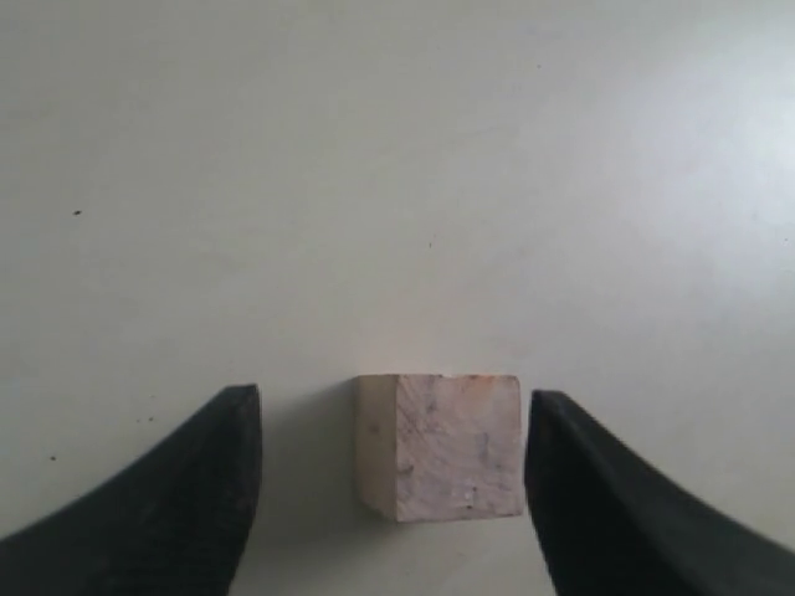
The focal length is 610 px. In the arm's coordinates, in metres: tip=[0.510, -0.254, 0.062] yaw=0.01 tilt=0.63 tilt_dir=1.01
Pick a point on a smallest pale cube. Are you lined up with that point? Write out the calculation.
Smallest pale cube: pixel (440, 458)
Where the gripper would land if lowered straight down: (303, 408)
Error right in the image ≈ 0.029 m
Error up in the image ≈ -0.011 m
Image right, in the arm's axes = (cos(yaw), sin(yaw)) = (cos(0.01), sin(0.01)) = (1.000, 0.010)
Image up, in the arm's axes = (-sin(yaw), cos(yaw)) = (-0.010, 1.000)
Move = error right × image right + error up × image up = 0.029 × (1.000, 0.010) + (-0.011) × (-0.010, 1.000) = (0.029, -0.011) m
Goal = tip + move = (0.510, -0.254) + (0.029, -0.011) = (0.539, -0.265) m
Length of the move = √(0.029² + (-0.011)²) = 0.031 m
Lined up (within 0.02 m)? 0.031 ≥ 0.02, so no
